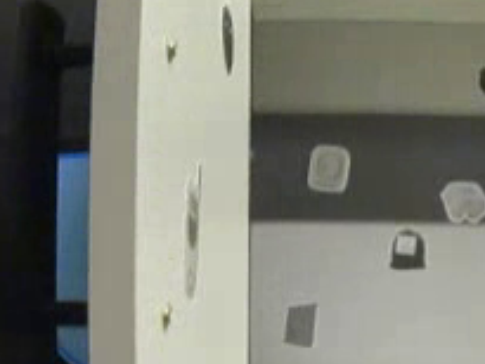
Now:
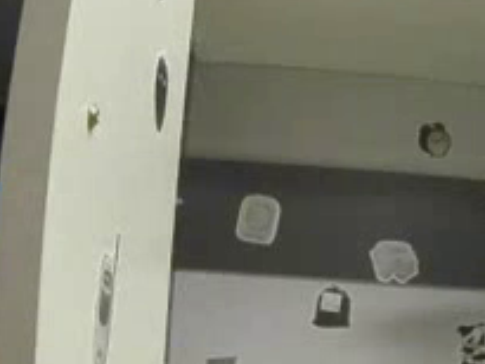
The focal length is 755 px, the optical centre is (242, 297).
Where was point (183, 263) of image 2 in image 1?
[260, 216]
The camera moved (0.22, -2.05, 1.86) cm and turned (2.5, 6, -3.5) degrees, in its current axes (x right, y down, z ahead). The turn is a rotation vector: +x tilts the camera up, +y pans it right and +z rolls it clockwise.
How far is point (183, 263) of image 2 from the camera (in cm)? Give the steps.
Same point in image 1: (260, 216)
Lens distortion: too large to triangulate
Depth ≈ 70.4 cm
